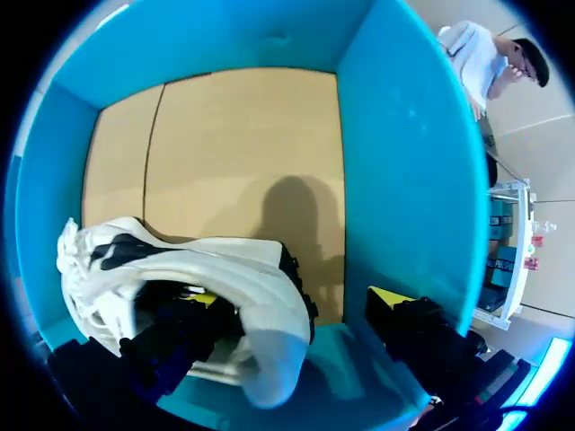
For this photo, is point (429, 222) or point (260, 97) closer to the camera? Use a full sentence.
Of point (429, 222) and point (260, 97), the one in front from the camera's view is point (429, 222).
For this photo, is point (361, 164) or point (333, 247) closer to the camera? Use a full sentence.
Of point (361, 164) and point (333, 247), the one in front from the camera's view is point (361, 164).
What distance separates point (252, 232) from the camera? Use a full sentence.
The distance from the camera to point (252, 232) is 16.6 cm.
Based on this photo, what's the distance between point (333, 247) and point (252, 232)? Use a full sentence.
From point (333, 247) to point (252, 232) it is 7.7 cm.
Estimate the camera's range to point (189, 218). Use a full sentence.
The distance from the camera to point (189, 218) is 15.6 cm.
